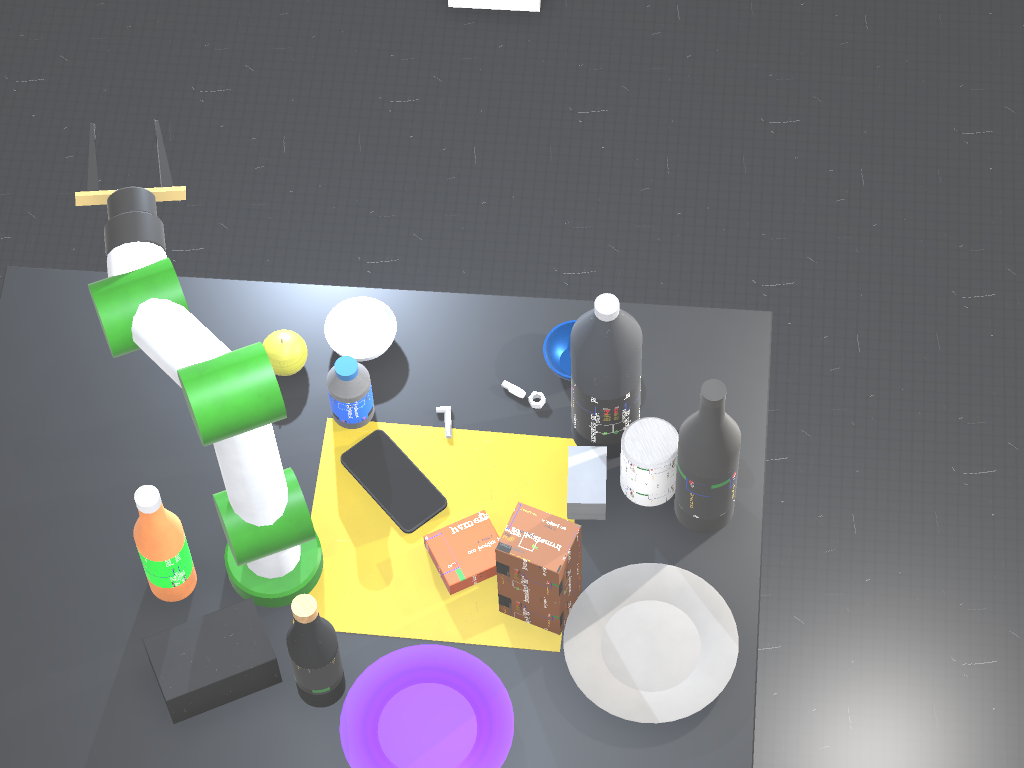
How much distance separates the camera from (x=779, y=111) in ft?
14.559

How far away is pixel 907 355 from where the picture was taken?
419.7cm

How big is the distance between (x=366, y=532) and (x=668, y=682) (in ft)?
1.422

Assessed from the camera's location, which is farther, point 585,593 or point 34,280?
point 34,280

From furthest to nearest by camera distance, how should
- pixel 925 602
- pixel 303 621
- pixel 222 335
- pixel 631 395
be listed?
pixel 925 602 → pixel 222 335 → pixel 631 395 → pixel 303 621

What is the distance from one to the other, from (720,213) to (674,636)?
47.31 inches

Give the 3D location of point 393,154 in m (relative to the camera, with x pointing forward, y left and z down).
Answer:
(4.414, 0.196, -0.380)

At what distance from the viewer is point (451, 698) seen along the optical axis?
3.268m

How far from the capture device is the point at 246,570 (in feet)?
10.915

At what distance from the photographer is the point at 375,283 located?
4.289m

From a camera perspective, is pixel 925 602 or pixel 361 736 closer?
pixel 361 736

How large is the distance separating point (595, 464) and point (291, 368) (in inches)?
16.65

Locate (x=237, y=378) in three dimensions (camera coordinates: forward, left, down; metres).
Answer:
(3.010, 0.310, -0.006)

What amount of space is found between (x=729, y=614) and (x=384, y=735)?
45.2 centimetres

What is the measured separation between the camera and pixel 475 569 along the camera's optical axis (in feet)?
10.919

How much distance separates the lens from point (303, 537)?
3.234m

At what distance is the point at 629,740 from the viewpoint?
323.9cm
